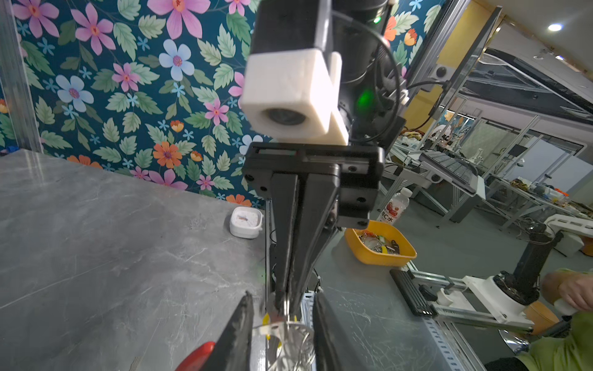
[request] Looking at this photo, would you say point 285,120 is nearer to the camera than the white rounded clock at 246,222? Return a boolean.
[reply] true
